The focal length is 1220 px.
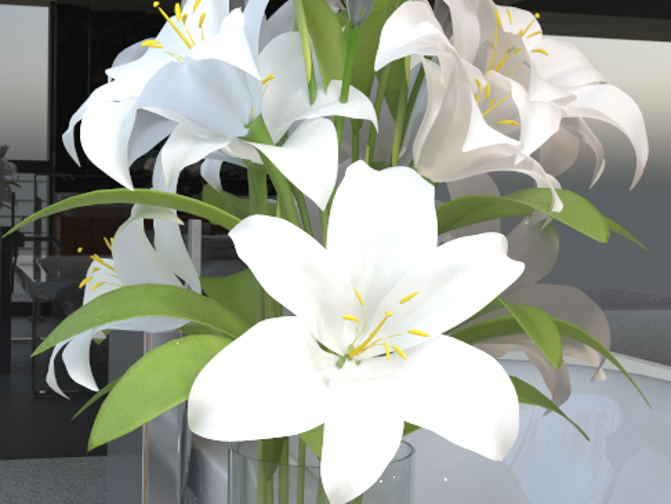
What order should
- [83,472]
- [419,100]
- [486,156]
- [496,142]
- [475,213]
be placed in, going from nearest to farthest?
[496,142], [486,156], [475,213], [419,100], [83,472]

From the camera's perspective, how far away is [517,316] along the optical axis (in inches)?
31.4

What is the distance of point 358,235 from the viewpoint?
0.77 meters

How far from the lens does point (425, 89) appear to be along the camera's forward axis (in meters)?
1.03

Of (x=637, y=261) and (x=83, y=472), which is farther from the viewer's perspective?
(x=637, y=261)

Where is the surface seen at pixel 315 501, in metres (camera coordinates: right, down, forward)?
(-0.01, 0.17, 0.86)

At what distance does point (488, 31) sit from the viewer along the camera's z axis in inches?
35.0

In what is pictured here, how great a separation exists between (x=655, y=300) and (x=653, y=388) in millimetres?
2050

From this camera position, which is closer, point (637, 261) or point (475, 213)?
point (475, 213)

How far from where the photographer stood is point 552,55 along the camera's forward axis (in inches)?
35.6

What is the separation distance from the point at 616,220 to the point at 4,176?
2.29 m

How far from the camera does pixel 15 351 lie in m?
4.05

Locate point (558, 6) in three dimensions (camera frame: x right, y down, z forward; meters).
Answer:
(0.83, -0.92, 4.62)

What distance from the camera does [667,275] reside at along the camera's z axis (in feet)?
15.8

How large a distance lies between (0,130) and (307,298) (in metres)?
3.45

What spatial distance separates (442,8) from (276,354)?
363 millimetres

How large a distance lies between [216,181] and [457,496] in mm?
2095

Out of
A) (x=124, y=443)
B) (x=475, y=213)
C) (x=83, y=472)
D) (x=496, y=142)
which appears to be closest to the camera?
(x=496, y=142)

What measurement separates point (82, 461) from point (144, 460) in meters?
2.29

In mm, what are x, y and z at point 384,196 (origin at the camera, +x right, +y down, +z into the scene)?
(31, -35, 774)

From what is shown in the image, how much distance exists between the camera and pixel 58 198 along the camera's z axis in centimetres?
407

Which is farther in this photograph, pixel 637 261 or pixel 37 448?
pixel 637 261

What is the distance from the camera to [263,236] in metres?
0.74
